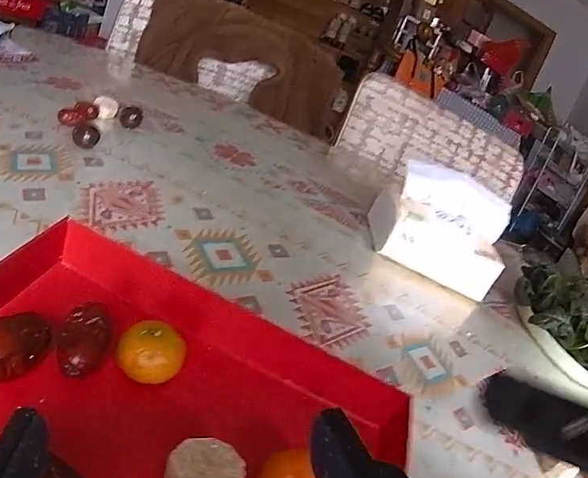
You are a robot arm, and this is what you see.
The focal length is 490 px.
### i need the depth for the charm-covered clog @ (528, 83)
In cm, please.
I'd need a view that shows the charm-covered clog, and this one doesn't.

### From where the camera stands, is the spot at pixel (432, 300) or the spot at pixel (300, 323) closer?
The spot at pixel (432, 300) and the spot at pixel (300, 323) differ in depth, and the closer of them is the spot at pixel (300, 323).

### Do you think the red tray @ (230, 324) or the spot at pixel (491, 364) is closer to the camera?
Comparing the red tray @ (230, 324) and the spot at pixel (491, 364), the smaller distance from the camera belongs to the red tray @ (230, 324).

